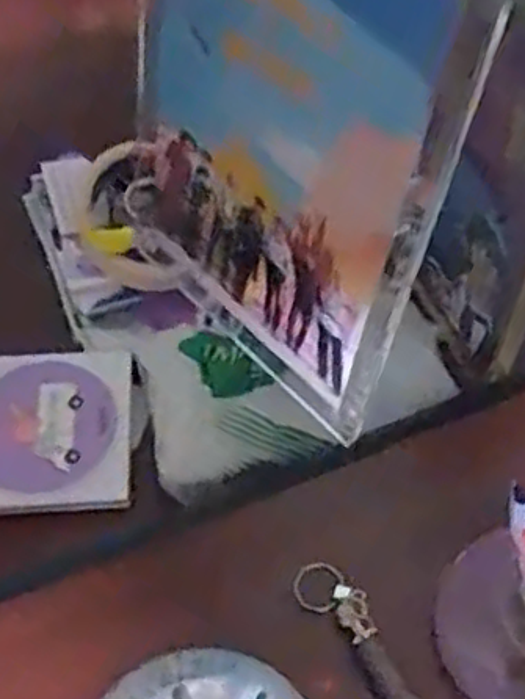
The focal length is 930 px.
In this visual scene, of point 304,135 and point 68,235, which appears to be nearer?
point 304,135

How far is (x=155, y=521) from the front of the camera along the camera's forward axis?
520 millimetres

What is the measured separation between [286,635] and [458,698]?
8.9 centimetres

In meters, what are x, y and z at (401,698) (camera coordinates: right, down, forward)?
(0.065, 0.163, 0.421)

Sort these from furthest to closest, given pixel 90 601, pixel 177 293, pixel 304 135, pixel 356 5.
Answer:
pixel 177 293 > pixel 90 601 > pixel 304 135 > pixel 356 5

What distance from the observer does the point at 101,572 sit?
0.482 metres

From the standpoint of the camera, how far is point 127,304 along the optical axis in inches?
23.65

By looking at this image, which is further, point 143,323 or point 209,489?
point 143,323

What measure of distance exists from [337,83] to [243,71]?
3.7 cm

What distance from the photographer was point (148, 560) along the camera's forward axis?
1.574 feet

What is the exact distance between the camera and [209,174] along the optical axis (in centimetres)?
31.6

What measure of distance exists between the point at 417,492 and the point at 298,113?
10.52 inches

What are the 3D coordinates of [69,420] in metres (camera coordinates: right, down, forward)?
(-0.114, 0.043, 0.567)

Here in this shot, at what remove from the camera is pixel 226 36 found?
0.276m

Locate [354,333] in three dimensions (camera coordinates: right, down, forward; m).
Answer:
(0.029, -0.005, 0.295)

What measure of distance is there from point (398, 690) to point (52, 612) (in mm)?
180

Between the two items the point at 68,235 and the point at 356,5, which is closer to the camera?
the point at 356,5

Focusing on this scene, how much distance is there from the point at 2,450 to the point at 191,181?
29.4 centimetres

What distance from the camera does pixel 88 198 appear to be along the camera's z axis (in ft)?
2.003

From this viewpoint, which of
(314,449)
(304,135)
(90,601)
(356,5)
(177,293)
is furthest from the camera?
(177,293)

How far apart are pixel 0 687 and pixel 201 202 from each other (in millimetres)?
268

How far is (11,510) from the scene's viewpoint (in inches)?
21.26

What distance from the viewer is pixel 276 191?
0.292 m
